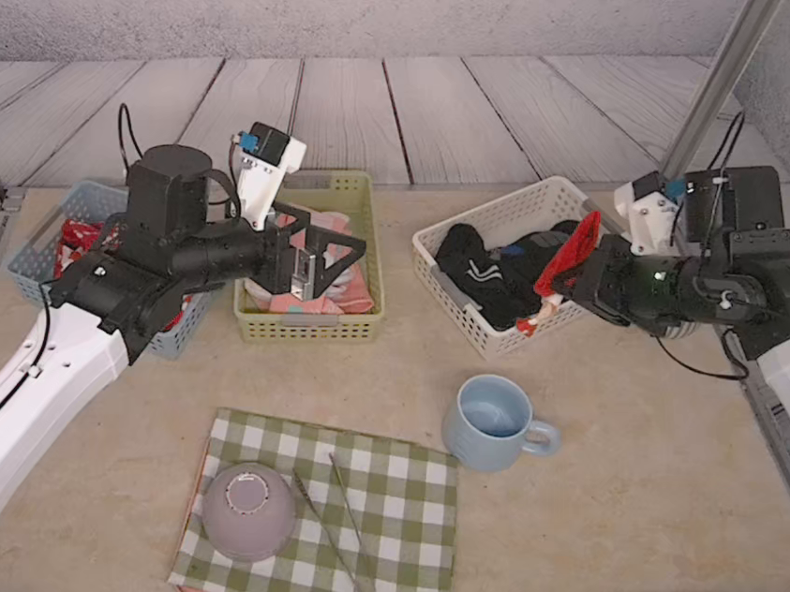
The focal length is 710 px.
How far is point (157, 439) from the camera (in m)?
0.94
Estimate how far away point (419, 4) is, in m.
1.01
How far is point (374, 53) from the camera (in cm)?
108.3
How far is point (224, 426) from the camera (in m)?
0.93
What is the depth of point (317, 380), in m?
0.99
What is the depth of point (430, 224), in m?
1.08
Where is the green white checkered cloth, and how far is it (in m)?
(370, 545), 0.843 m
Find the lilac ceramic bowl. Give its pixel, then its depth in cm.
(248, 509), 80.7 cm
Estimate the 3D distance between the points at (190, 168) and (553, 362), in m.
0.68
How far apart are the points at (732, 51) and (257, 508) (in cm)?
93.4
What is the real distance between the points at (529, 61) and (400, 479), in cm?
65.2
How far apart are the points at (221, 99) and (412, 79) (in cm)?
30.5
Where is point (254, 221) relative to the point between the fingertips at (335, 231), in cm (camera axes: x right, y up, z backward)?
-7.8, 0.8, 7.5
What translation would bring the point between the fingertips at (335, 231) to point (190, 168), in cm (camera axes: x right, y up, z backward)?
-12.6, 4.9, 14.8
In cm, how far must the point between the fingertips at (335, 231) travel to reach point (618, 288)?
26.6
